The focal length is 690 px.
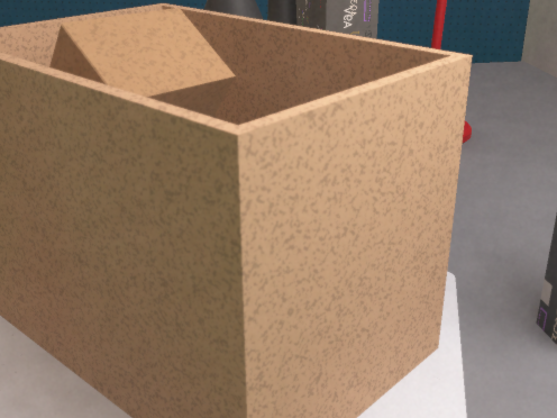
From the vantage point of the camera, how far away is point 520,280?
61.0cm

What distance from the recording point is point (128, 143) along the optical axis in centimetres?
35.1

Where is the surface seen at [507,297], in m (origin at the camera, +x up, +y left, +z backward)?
(-0.075, -0.195, -0.586)

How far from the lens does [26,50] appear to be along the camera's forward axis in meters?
0.519

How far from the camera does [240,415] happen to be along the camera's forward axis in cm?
36.1

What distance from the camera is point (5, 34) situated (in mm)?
504

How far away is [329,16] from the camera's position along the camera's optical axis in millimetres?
667

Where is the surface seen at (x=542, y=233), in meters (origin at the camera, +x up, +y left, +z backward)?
(-0.024, -0.267, -0.692)

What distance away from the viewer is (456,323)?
21.53 inches

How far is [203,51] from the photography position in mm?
466

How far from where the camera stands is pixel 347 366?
0.421m

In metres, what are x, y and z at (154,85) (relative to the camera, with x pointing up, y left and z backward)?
(0.075, 0.076, -0.424)
